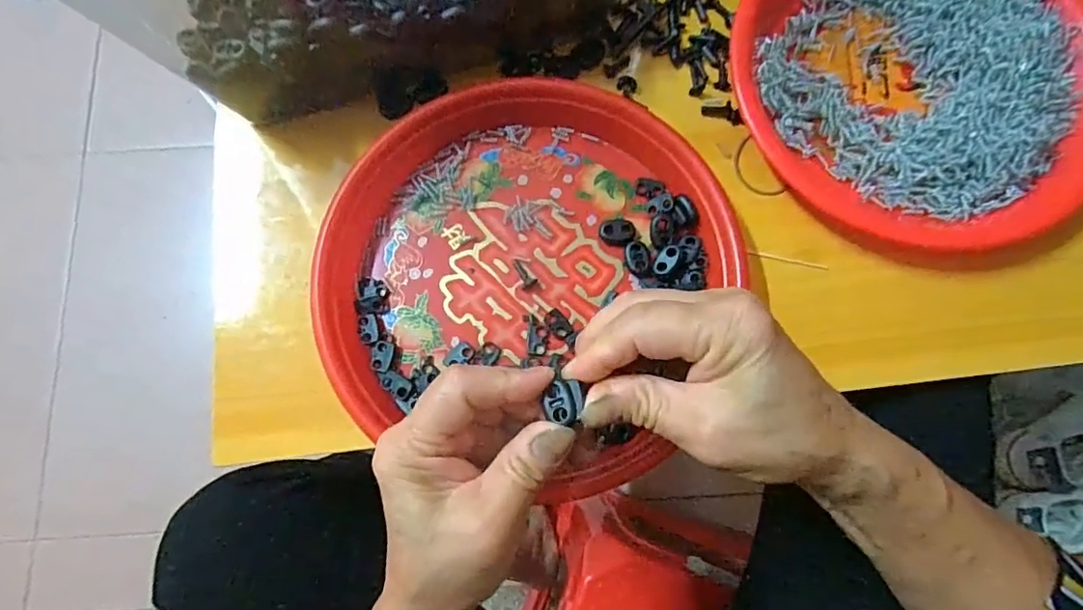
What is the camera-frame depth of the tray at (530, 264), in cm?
31.9
